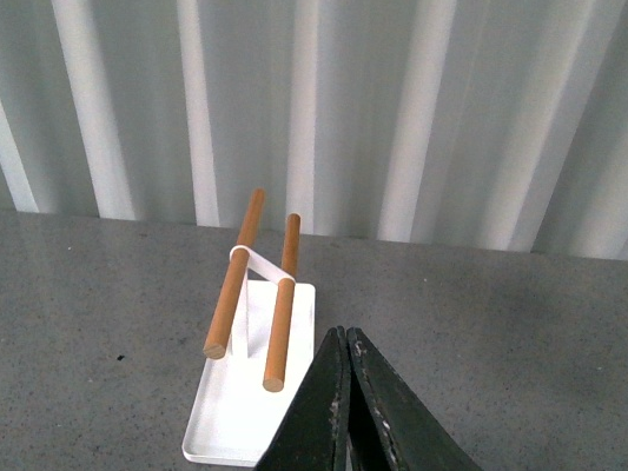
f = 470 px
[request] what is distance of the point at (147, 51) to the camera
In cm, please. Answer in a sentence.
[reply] In camera coordinates, the point at (147, 51) has a depth of 61.5 centimeters.
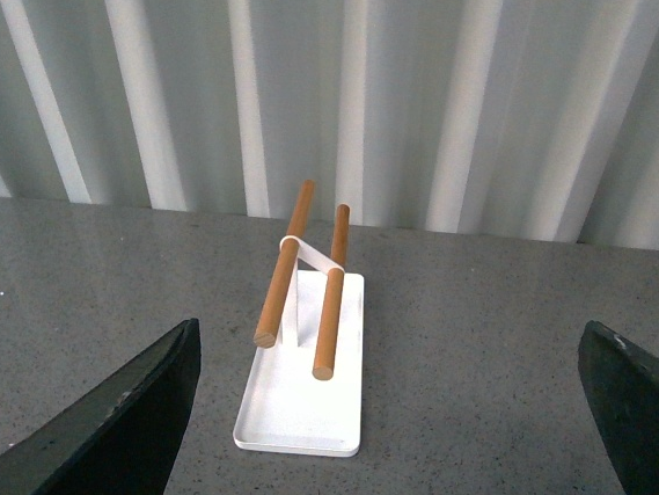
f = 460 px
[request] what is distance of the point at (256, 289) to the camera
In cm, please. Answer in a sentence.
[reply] In camera coordinates, the point at (256, 289) has a depth of 57.6 centimeters.
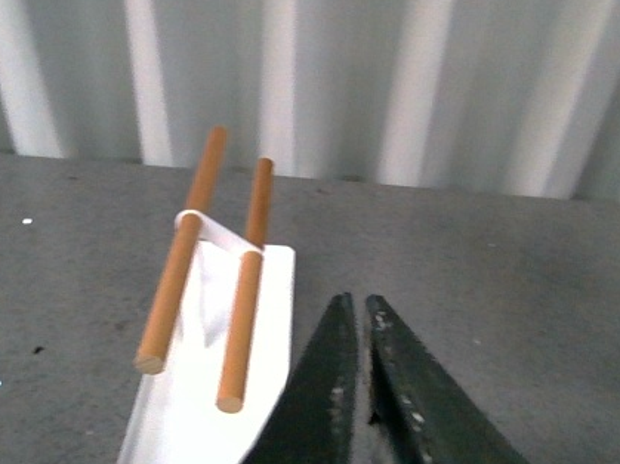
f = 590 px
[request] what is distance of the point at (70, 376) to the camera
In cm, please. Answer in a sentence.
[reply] In camera coordinates, the point at (70, 376) has a depth of 44.8 centimeters.
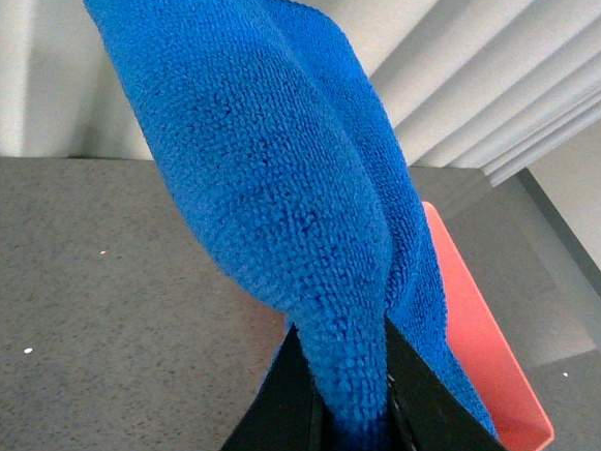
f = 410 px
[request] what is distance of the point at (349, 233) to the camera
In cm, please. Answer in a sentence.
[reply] In camera coordinates, the point at (349, 233) has a depth of 8.0 centimeters.
